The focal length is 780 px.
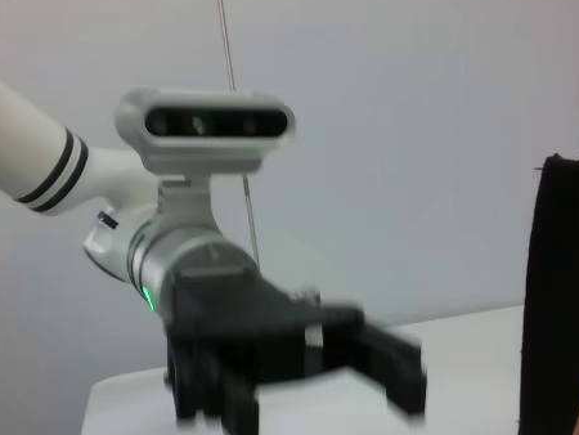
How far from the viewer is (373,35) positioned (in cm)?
84.2

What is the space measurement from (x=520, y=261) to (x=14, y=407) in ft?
1.912

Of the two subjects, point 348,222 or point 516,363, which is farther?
point 348,222

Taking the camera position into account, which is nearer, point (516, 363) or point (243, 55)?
point (516, 363)

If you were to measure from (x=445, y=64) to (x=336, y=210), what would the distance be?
0.646 ft

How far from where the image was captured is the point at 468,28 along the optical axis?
33.71 inches

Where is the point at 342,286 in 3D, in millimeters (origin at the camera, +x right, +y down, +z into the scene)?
(60, 77, 870)

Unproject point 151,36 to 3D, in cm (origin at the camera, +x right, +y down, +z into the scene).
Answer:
(-14.1, -18.4, 80.8)

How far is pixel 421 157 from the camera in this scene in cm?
86.7

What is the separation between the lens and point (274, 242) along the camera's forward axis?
0.852 meters

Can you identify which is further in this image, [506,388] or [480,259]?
[480,259]

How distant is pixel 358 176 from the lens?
2.816 feet

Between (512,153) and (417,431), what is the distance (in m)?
0.433

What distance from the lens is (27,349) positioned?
82.8 centimetres

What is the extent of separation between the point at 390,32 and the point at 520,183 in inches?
8.84

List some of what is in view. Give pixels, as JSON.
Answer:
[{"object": "bag", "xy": [575, 326]}]

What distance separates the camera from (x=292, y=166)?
33.28 inches

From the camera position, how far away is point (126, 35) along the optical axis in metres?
0.805
